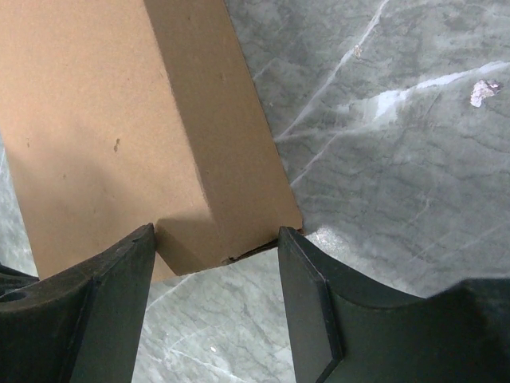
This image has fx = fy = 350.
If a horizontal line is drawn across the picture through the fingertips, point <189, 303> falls below it.
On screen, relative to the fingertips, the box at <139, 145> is higher.
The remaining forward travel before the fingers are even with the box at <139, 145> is 3 cm.
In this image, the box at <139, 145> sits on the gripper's left.
